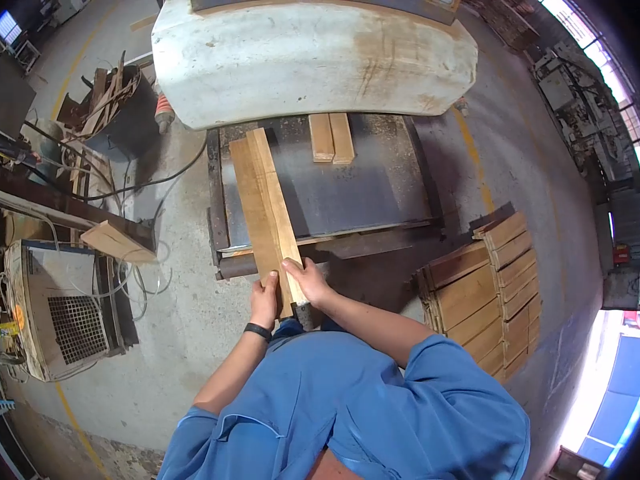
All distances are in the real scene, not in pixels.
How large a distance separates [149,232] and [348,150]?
53.98 inches

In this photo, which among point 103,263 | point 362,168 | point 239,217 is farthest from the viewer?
point 103,263

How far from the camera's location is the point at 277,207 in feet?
1.88

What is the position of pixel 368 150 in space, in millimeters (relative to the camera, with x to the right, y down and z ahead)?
(155, -277, 723)

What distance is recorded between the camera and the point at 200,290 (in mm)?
1355

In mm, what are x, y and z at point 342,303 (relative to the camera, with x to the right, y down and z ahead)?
(46, 128, 488)

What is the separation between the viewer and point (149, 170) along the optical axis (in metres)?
1.37

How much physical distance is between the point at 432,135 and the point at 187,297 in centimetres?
223.6

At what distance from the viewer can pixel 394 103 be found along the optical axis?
1.900ft

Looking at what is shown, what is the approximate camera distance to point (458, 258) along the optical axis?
4.167 feet

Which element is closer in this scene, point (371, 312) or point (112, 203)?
point (371, 312)

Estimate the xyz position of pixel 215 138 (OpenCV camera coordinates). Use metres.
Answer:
(-0.303, -0.306, 0.636)

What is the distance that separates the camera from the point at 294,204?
0.66 m

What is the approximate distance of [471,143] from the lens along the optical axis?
1881 mm

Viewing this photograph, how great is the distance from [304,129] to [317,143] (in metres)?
0.09

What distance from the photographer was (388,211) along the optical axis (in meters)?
0.70

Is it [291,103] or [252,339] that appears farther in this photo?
[291,103]

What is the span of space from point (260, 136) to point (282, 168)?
0.362 ft

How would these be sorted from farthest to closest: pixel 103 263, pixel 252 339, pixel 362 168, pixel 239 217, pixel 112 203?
1. pixel 112 203
2. pixel 103 263
3. pixel 362 168
4. pixel 239 217
5. pixel 252 339

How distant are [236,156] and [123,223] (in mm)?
929

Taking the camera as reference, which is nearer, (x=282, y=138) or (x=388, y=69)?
(x=388, y=69)

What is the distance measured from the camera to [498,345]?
1.21 m

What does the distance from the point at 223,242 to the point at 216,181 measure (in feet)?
0.56
